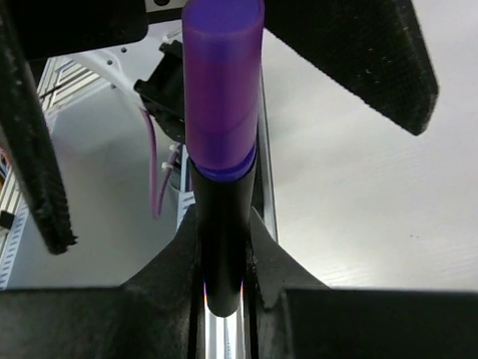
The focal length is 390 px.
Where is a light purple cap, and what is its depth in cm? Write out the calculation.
Location: (223, 18)
Edges: (184, 83), (259, 83)
Size in pixels = 259 − 184 = 75 px
Physical size ≈ 1.4 cm
Depth = focal length × physical size ÷ size in pixels = 390 × 1.4 ÷ 75 = 7.3 cm
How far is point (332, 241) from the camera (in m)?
0.367
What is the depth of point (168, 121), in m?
0.384
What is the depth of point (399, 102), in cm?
9.0
